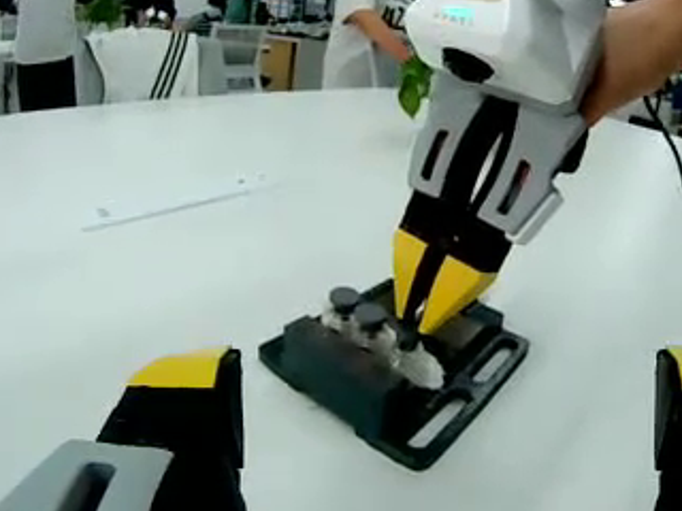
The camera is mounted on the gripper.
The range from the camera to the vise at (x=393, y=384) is 23.6 centimetres.
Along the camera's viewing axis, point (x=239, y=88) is 308.2 centimetres out.
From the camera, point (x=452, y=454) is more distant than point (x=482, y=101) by 3.3 centimetres.
